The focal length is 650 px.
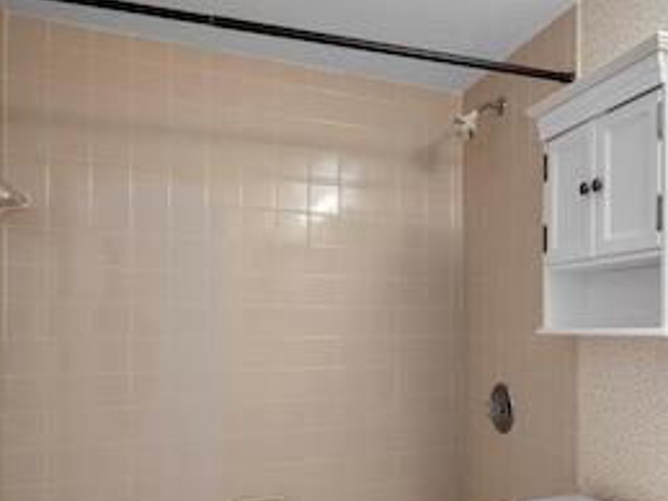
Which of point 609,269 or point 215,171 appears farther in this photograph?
point 215,171

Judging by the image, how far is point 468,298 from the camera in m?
2.63

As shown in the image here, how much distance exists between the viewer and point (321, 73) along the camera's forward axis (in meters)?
2.69

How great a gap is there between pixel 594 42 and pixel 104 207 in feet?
5.53

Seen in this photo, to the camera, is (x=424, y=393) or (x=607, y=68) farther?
(x=424, y=393)

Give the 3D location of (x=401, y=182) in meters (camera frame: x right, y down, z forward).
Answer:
(0.30, -0.27, 2.70)

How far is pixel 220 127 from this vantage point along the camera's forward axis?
2.59 meters

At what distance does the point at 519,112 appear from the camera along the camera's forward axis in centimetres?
227

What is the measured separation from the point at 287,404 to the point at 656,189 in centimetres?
163

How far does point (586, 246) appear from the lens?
1531mm

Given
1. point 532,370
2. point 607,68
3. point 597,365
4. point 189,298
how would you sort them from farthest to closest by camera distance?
point 189,298 > point 532,370 > point 597,365 > point 607,68

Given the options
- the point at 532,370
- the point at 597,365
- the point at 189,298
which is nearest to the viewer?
the point at 597,365

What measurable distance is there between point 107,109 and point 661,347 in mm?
1979

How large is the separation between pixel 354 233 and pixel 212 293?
571 millimetres

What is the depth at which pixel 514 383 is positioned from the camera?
218cm

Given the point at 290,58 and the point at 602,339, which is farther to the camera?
the point at 290,58

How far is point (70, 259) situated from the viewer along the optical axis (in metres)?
2.43

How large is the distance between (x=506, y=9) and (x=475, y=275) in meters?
0.98

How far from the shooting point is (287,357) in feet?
8.28

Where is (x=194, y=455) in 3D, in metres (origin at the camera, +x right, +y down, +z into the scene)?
(-0.46, 0.74, 2.41)

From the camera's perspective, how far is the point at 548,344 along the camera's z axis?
1.97 metres

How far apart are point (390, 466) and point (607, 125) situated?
162 centimetres

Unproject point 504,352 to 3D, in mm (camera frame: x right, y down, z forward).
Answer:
(632, 373, 2272)
